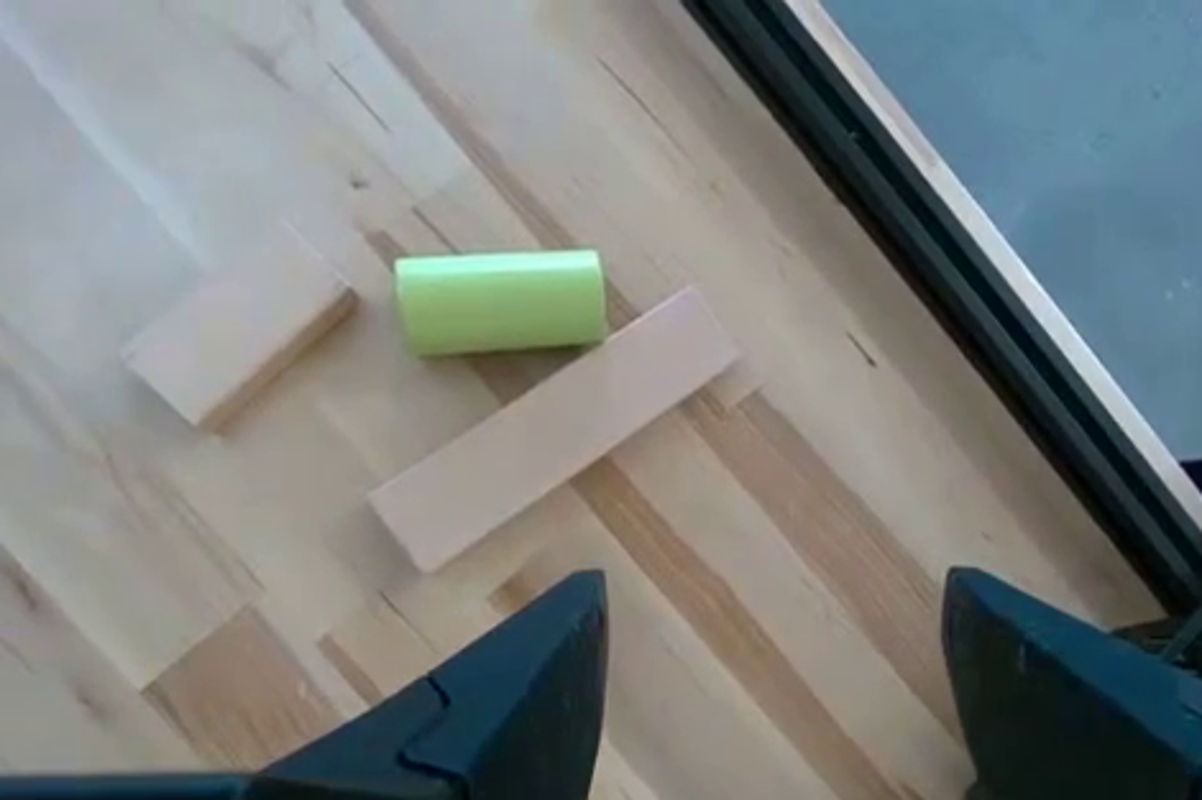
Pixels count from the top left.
need width of the green cylinder -> About 2.8 centimeters
What would the green cylinder measure tip to tip? -> About 6.0 centimeters
